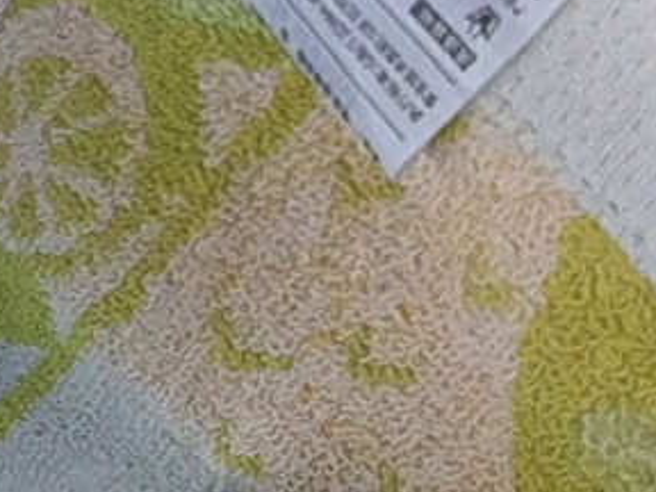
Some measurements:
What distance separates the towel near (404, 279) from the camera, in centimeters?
8.7cm

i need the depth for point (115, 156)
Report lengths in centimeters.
10.4cm

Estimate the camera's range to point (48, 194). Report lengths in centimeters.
10.9cm

